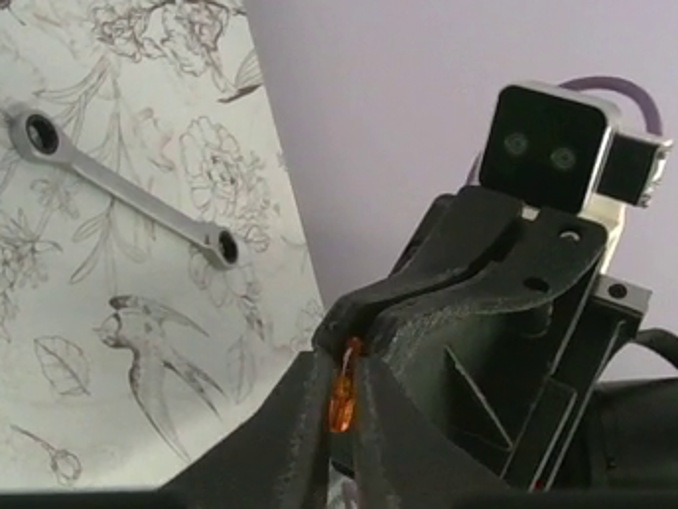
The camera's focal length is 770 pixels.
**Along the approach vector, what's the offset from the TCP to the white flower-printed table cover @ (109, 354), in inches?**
approx. 7.8 in

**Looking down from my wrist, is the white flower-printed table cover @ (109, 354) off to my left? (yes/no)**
yes

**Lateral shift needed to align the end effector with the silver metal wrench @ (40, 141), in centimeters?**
left 18.7 cm

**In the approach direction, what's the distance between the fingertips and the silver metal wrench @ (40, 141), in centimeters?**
approx. 29.0 cm

